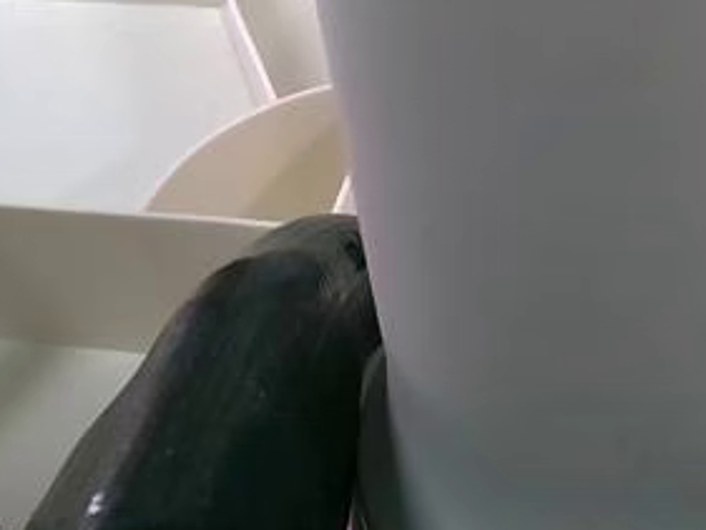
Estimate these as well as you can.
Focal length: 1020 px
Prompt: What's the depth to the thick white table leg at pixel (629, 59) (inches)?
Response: around 1.9 inches

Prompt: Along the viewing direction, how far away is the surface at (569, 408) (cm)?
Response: around 6.1 centimeters

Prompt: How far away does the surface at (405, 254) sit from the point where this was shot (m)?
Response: around 0.062 meters

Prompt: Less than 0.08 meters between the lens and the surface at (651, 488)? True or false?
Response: true

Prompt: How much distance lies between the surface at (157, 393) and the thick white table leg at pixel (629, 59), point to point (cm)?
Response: around 3.7 centimeters

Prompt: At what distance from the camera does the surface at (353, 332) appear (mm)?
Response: around 78 millimeters

